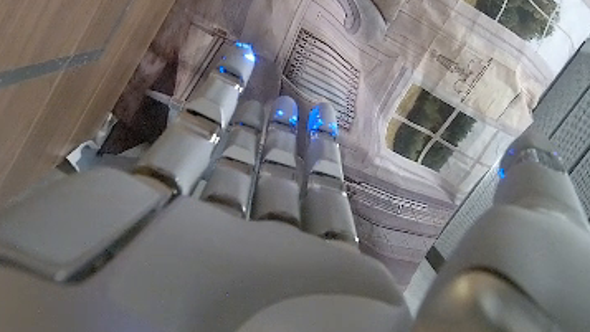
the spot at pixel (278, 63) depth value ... 73.4 cm.
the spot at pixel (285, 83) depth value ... 75.0 cm.
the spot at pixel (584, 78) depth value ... 164.1 cm.
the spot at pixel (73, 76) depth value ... 46.8 cm.
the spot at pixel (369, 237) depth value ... 92.0 cm.
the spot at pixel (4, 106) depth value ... 35.3 cm.
